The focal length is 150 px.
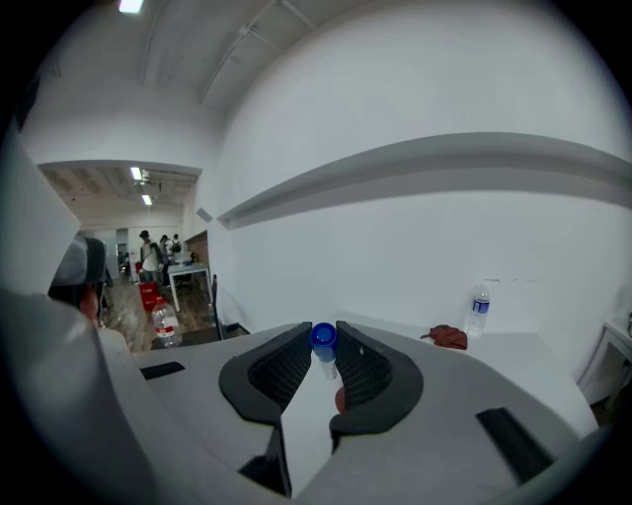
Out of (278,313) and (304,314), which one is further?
(278,313)

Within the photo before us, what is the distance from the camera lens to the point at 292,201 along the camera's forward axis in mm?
882

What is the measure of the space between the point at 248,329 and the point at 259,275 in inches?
31.64

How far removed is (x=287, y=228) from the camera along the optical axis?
926 millimetres

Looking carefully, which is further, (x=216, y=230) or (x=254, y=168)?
(x=216, y=230)

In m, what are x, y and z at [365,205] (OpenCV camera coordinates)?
(0.210, -0.192, 0.617)

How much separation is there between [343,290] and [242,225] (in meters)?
1.100

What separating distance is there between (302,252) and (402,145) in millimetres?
697

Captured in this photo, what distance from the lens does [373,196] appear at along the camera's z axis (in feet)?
1.942

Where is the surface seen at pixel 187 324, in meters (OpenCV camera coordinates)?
(-1.721, 0.998, 1.470)

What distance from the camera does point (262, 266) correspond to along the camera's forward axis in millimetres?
1142

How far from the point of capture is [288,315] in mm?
1001

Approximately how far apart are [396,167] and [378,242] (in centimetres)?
31.9

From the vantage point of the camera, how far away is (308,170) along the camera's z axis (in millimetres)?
599

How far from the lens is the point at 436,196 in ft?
1.455

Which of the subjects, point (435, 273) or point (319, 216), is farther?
point (319, 216)

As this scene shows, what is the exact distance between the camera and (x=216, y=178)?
1.434 meters

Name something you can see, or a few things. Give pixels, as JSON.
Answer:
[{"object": "pen", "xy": [323, 339]}]
